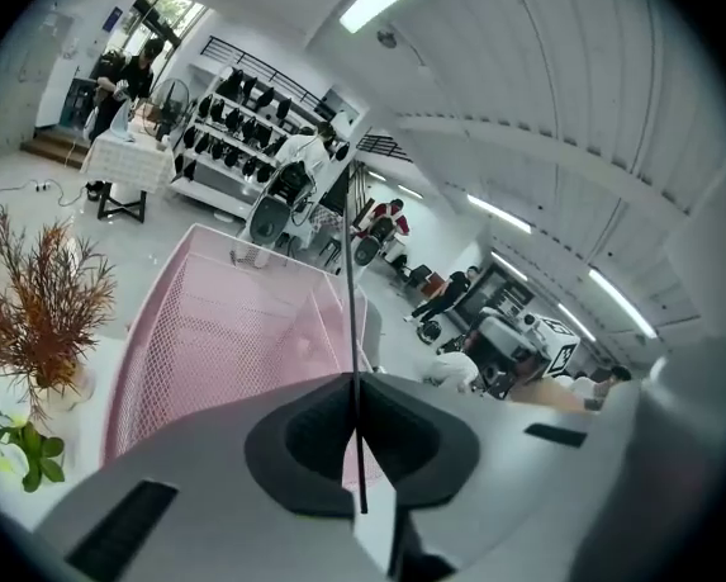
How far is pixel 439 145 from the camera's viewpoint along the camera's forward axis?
2683 mm

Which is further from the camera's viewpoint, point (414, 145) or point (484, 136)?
point (414, 145)

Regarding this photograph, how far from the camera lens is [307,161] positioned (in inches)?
54.35

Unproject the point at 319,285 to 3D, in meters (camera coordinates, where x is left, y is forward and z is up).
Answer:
(0.080, 0.347, 0.009)

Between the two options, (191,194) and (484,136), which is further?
(191,194)

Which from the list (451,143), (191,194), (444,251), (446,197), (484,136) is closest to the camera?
(484,136)

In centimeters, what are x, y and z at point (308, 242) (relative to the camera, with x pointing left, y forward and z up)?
(66.5, 223.3, 59.0)

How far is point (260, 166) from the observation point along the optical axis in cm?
194.2

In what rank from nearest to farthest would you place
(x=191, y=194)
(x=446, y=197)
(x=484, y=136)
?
(x=484, y=136) < (x=191, y=194) < (x=446, y=197)

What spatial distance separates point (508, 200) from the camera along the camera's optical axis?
2626 mm

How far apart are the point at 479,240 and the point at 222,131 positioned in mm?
5815

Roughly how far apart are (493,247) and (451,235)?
1503 millimetres

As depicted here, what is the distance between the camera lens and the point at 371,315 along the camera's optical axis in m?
1.098

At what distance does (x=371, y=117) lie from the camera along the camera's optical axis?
2480mm

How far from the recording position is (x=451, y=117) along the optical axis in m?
1.801

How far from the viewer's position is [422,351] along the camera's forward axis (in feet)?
10.249

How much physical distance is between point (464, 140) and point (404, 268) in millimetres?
3711

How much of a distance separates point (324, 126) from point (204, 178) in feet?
7.297

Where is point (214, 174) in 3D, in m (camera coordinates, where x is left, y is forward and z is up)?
(2.269, 2.166, 1.783)

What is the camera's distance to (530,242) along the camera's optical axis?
10.660ft

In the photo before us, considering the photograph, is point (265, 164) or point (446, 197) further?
point (446, 197)

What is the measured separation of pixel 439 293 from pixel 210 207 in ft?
13.673

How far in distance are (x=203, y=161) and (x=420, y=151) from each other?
3721 mm
